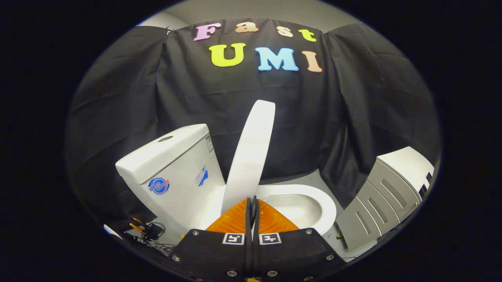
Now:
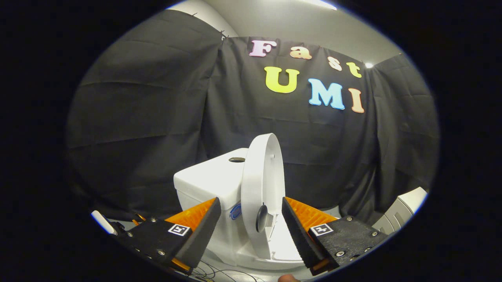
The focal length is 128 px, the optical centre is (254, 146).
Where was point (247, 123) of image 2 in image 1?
[200, 102]
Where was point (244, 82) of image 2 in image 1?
[189, 65]
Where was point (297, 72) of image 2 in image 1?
[243, 44]
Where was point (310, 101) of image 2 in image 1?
[260, 67]
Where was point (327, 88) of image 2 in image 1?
[276, 54]
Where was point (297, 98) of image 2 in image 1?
[245, 68]
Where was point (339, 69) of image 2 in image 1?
[290, 35]
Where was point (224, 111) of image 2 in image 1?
[175, 97]
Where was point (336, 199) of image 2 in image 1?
[314, 162]
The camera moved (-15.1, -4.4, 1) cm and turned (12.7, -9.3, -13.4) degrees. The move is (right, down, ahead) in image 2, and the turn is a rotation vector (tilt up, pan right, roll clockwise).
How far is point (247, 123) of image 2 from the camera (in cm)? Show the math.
In image 1: (200, 102)
Lens distortion: too large to triangulate
Estimated depth ~ 105.8 cm
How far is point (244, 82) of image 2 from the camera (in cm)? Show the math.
In image 1: (189, 65)
Lens distortion: too large to triangulate
Estimated depth ~ 103.5 cm
